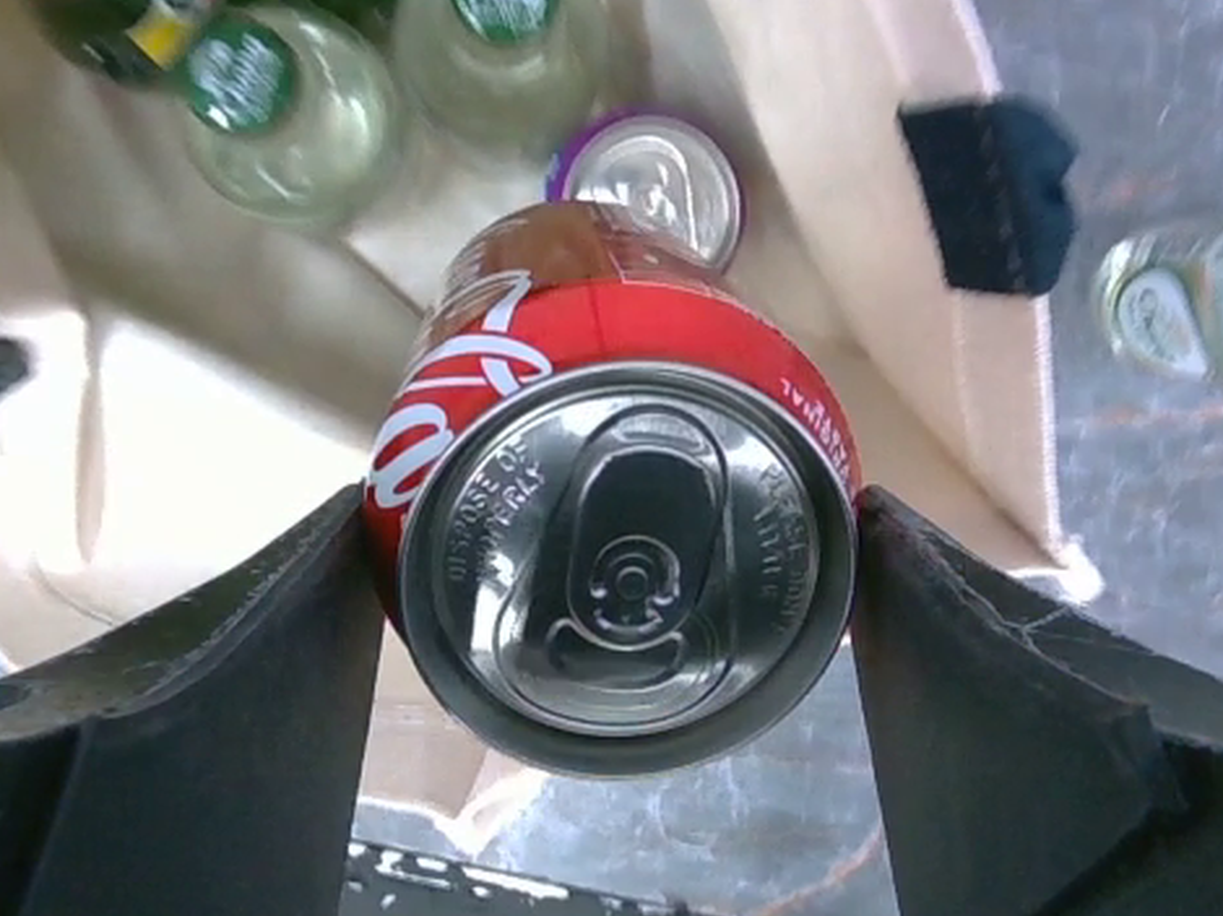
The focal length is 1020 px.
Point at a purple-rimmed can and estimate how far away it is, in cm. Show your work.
Location: (646, 180)
Opposite edges: (582, 141), (743, 214)
Span in the image = √((743 − 582)² + (214 − 141)²) = 177 px
True span ≈ 5.3 cm
Distance = focal length × true span / span in the image = 1020 × 5.3 / 177 = 30.5 cm
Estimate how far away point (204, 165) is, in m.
0.281
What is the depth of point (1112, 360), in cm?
45.4
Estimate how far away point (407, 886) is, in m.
0.443
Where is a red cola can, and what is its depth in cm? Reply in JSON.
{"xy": [633, 599], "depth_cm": 12.1}
